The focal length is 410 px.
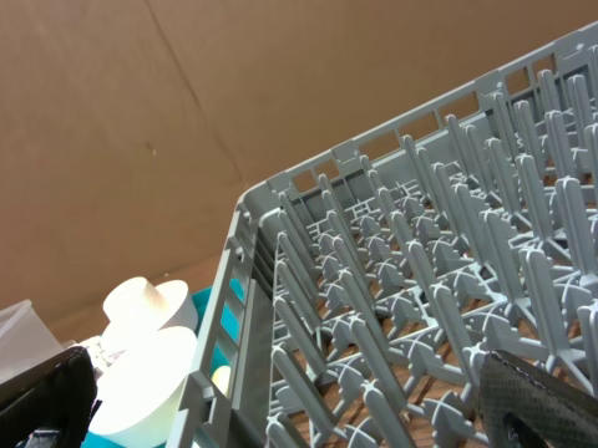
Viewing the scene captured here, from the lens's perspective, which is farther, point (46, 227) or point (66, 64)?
point (46, 227)

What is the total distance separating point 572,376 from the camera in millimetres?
247

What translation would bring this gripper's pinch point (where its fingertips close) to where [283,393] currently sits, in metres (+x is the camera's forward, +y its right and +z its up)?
(0.223, -0.009, -0.100)

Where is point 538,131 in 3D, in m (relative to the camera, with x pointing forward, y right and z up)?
(0.457, 0.267, 0.104)

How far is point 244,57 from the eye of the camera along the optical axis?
1.762 feet

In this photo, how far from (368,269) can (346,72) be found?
27.2cm

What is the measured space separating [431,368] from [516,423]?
0.221 meters

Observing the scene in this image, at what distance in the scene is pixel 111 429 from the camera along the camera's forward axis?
334 millimetres

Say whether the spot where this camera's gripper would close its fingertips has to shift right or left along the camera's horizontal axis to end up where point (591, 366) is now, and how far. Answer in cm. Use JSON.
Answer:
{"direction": "right", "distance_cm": 15.4}

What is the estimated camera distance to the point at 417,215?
0.459 meters

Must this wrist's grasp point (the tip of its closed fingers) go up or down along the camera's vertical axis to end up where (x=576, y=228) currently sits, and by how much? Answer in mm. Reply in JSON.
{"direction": "up", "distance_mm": 32}

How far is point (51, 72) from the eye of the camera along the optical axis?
555 mm

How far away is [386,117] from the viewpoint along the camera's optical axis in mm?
571

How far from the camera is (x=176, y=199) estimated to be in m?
0.650

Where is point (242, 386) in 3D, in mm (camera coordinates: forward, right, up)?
(303, -43, -122)

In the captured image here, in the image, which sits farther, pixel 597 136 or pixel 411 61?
pixel 411 61

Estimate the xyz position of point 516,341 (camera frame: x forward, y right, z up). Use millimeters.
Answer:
(271, 143, -78)

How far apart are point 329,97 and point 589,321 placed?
42.9cm

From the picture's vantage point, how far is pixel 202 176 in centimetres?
62.6

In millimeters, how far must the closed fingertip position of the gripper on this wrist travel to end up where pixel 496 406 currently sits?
47

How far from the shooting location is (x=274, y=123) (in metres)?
0.581

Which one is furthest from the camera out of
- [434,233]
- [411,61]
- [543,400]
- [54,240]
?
[54,240]

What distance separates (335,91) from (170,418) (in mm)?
440

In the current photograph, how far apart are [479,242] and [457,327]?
0.125 metres

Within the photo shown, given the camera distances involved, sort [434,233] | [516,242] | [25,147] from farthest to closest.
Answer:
[25,147], [434,233], [516,242]

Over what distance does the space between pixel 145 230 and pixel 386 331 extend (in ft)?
1.583

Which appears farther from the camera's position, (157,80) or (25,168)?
(25,168)
